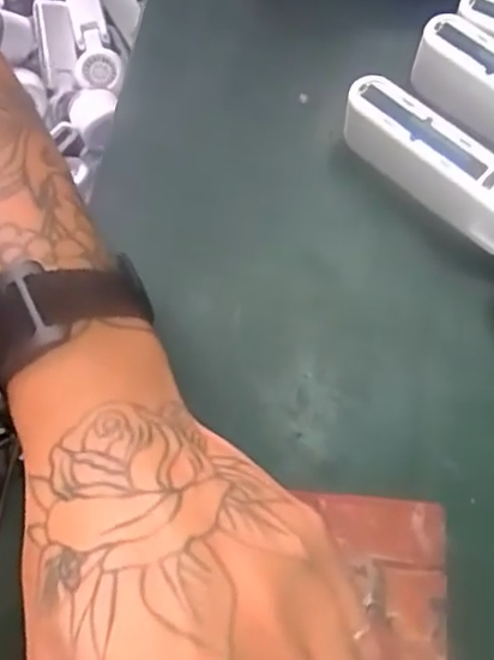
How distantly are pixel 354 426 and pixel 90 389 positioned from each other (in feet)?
0.427

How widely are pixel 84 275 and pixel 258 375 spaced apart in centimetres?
9.8

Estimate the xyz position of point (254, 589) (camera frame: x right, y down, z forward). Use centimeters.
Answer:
(0.2, 7.2, 21.8)

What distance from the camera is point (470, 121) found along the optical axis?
1.134 ft

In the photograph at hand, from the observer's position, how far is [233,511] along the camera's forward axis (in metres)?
0.235

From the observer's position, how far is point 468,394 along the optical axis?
0.335m

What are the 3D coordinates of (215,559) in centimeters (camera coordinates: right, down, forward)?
(-0.9, 6.4, 21.9)

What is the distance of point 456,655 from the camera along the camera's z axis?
31.6 centimetres

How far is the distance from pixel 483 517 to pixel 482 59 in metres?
0.205

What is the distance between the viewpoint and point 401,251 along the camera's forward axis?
0.350m

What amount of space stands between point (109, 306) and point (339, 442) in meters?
0.124

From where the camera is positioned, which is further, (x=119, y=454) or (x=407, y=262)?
(x=407, y=262)

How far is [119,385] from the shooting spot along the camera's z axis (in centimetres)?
25.9

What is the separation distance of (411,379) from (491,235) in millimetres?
74

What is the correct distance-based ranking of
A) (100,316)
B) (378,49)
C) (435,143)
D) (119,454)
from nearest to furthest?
(119,454)
(100,316)
(435,143)
(378,49)

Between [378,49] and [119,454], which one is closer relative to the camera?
[119,454]

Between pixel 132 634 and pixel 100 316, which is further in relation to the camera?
pixel 100 316

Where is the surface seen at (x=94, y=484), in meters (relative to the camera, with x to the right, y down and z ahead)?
(-0.047, 0.047, 0.237)

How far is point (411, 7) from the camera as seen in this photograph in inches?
15.09

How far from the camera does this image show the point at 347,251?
0.350 m

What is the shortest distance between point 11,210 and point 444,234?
19.9 centimetres

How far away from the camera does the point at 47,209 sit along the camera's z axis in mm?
283

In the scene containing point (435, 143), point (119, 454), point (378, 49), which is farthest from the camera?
point (378, 49)
